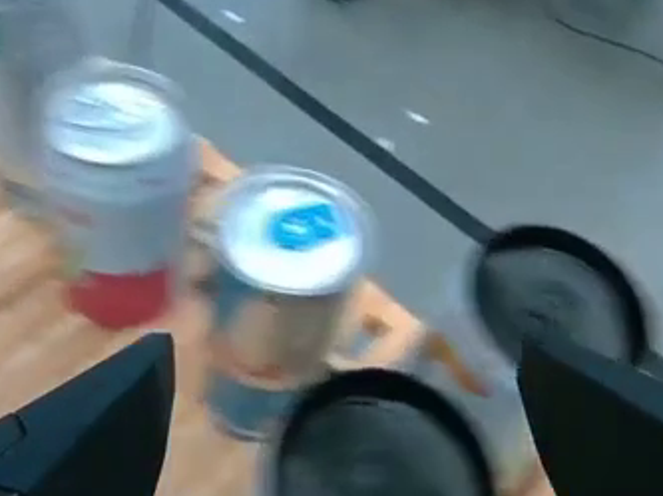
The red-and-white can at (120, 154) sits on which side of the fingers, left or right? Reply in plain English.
Left, no doubt.
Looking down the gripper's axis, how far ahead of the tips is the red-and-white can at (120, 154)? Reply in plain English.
136mm in the pointing direction.
